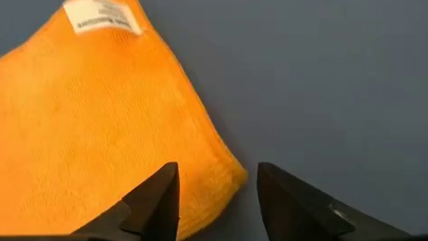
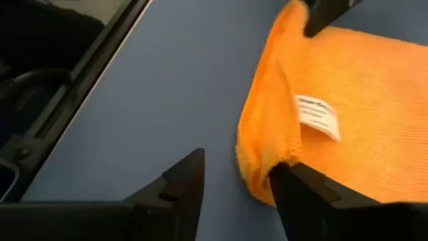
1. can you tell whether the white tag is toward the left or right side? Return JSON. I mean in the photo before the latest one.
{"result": "left"}
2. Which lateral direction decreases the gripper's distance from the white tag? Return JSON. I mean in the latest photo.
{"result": "right"}
